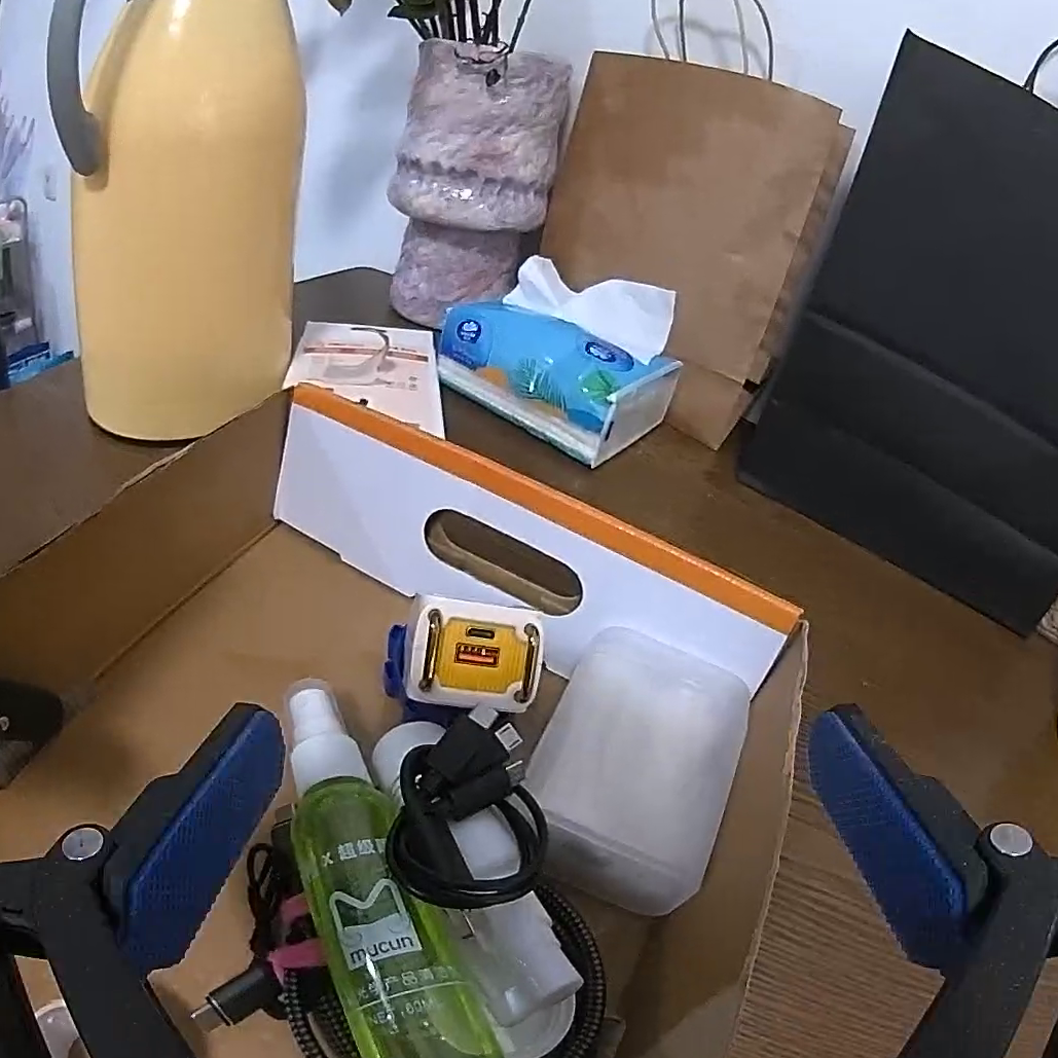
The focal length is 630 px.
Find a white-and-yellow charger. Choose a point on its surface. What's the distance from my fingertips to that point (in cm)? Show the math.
Where the fingertips would meet: at (552, 696), depth ~ 12.9 cm
White-and-yellow charger: at (469, 652), depth ~ 18.3 cm
Ahead = object depth - fingertip depth = 18.3 - 12.9 = 5.4 cm
Right of the fingertips ~ -2.4 cm
Down from the fingertips ~ 0.2 cm
Straight-line distance = sqrt(ahead**2 + right**2 + down**2) = sqrt(5.4**2 + (-2.4)**2 + 0.2**2) = 5.9 cm
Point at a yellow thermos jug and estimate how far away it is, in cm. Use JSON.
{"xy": [196, 215], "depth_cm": 24.7}
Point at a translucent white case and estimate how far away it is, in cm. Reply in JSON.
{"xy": [640, 770], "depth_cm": 17.8}
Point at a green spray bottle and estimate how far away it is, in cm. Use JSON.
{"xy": [371, 914], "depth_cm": 12.3}
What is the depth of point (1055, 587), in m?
0.33
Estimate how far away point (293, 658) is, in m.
0.23
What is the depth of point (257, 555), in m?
0.26
